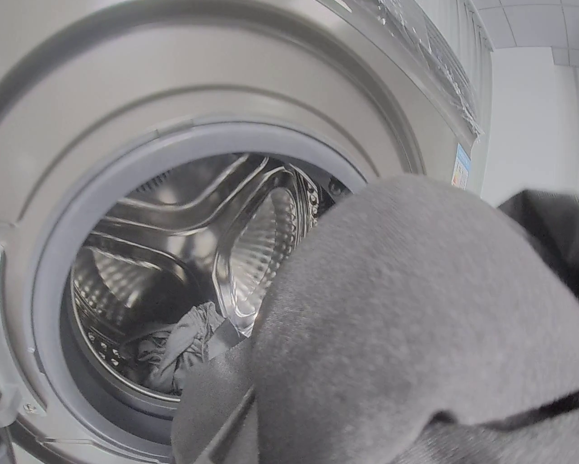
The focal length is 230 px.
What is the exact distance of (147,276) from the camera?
1.261 feet

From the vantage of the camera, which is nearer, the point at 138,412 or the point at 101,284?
the point at 138,412

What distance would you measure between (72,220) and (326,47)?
18.9cm

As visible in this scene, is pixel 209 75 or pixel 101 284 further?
pixel 101 284

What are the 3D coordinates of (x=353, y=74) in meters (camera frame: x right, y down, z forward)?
(0.049, -0.122, 0.161)

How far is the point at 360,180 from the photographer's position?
185 mm

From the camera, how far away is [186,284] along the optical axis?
1.349ft

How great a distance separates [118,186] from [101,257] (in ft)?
1.146

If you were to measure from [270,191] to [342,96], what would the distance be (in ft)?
1.121

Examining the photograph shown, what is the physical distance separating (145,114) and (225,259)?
0.358 meters

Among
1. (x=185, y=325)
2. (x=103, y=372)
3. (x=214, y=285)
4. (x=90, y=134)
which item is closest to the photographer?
(x=90, y=134)

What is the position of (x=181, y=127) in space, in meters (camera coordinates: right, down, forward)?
(-0.056, -0.056, 0.111)

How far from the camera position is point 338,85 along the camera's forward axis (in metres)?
0.159

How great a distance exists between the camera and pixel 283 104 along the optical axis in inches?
5.68

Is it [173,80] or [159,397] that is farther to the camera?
[159,397]

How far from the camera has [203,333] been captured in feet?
0.938

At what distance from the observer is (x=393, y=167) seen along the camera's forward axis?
0.211 meters

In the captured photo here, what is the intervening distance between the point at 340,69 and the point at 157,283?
0.433 metres

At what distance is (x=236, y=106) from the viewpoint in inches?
5.05

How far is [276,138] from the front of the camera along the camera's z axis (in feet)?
0.458

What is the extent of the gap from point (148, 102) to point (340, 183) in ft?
0.490

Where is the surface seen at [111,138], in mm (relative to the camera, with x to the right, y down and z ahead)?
(-89, -50, 97)

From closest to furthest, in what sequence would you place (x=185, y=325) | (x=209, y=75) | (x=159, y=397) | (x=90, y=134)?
(x=90, y=134)
(x=209, y=75)
(x=159, y=397)
(x=185, y=325)
